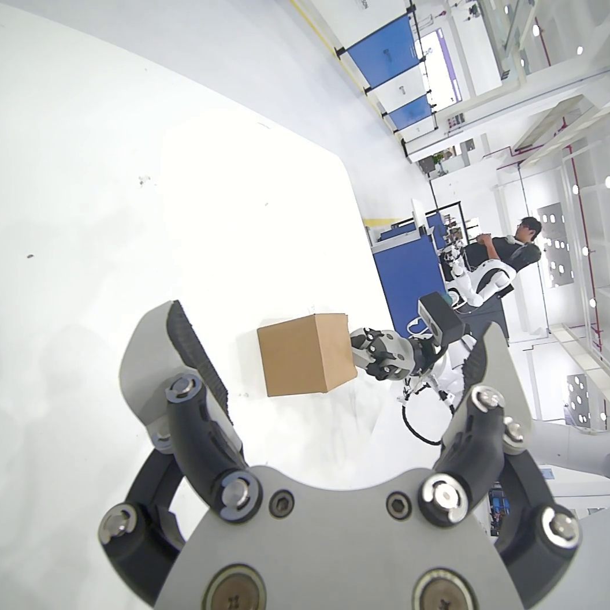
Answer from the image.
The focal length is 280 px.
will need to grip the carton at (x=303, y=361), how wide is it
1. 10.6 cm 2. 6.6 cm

1

